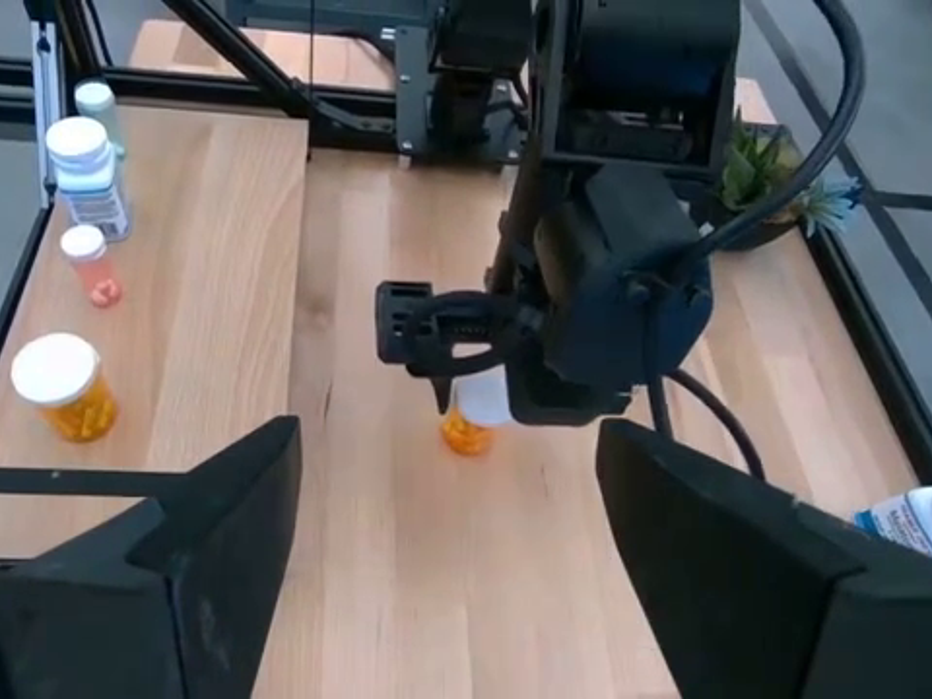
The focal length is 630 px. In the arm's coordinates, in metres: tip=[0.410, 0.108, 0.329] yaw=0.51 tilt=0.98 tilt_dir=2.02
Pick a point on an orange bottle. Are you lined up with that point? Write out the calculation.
Orange bottle: pixel (466, 428)
Where the gripper would land, going straight down: (361, 684)
Offset right in the image ≈ 0.071 m
Offset up in the image ≈ 0.163 m
Image right, in the arm's axes = (cos(yaw), sin(yaw)) = (cos(0.51), sin(0.51)) = (0.873, 0.488)
Image up, in the arm's axes = (-sin(yaw), cos(yaw)) = (-0.488, 0.873)
Move = offset right * image right + offset up * image up = 0.071 * (0.873, 0.488) + 0.163 * (-0.488, 0.873) = (-0.018, 0.177) m
Target = tip + move = (0.410, 0.108) + (-0.018, 0.177) = (0.392, 0.285) m
Distance to move = sqrt((-0.018)^2 + 0.177^2) = 0.178 m
Lined up (within 0.02 m)? 0.178 >= 0.02, so no
